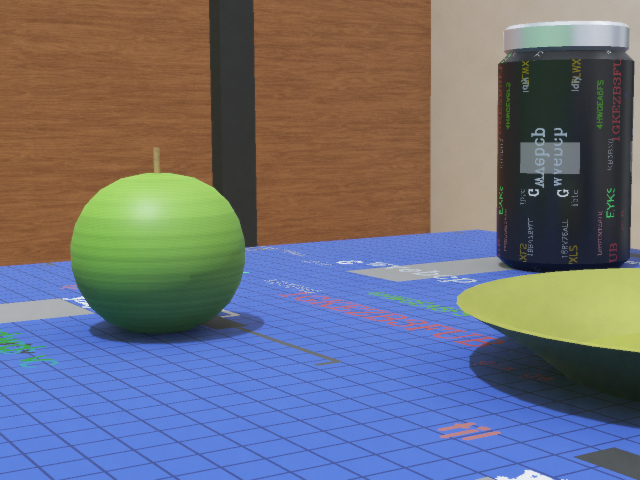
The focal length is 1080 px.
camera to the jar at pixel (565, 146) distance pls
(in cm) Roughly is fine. approximately 57 centimetres
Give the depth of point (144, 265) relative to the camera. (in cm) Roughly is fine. approximately 39 centimetres
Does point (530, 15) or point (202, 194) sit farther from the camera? point (530, 15)
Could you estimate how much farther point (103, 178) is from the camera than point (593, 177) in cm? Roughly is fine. approximately 324 centimetres
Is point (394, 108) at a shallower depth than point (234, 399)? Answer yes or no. no
